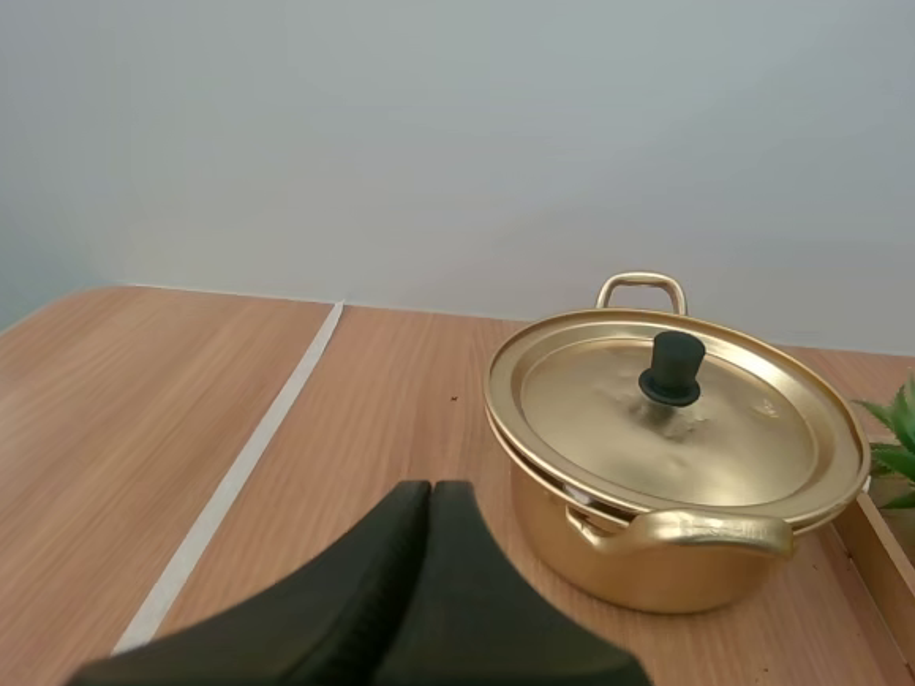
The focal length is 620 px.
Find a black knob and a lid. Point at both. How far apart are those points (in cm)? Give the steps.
Black knob: at (667, 383), depth ≈ 27.3 cm
Lid: at (650, 410), depth ≈ 27.0 cm
Gap in the image plane ≈ 1.4 cm
Depth gap = 27.3 - 27.0 = 0.3 cm
Straight-line distance = √(gap in the image plane² + depth gap²) = √(1.4² + 0.3²) = 1.4 cm
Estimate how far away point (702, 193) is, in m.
0.435
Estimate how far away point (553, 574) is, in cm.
28.2
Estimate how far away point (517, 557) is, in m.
0.289
